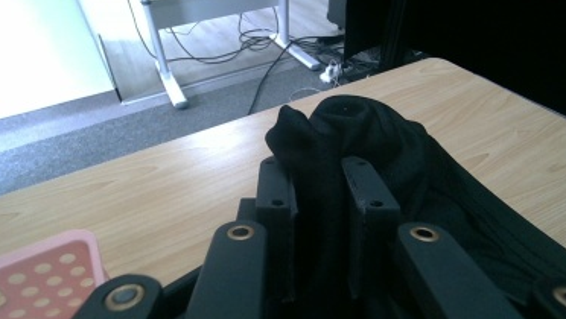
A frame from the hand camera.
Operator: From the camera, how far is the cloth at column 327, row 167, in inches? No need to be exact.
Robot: ~4 in
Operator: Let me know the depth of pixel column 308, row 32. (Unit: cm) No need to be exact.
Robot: ~223 cm
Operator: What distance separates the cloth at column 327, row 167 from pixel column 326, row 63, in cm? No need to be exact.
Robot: ~187 cm
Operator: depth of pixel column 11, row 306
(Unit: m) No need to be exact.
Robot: ~0.23 m
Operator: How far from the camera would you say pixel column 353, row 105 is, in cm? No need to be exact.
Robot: ~12 cm
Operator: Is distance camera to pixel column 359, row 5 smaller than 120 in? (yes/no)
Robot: yes
